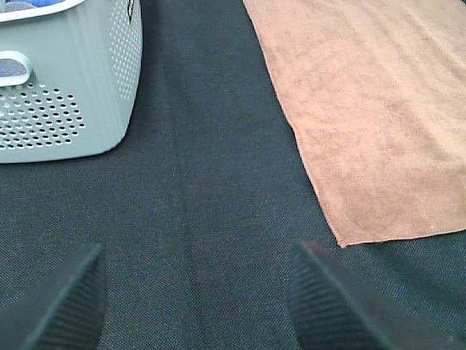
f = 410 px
(1) Does reaching the grey basket at (39, 91) mean moving the hand left or right?
Solution: The grey basket at (39, 91)? left.
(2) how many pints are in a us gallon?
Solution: there are 8 pints in a us gallon.
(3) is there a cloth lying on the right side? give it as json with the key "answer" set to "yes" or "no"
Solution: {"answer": "yes"}
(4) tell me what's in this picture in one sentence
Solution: a light grey plastic basket and a peach-coloured cloth are on a dark fabric surface, with two blurry dark gripper fingers at the bottom.
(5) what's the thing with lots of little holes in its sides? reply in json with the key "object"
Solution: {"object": "plastic basket"}
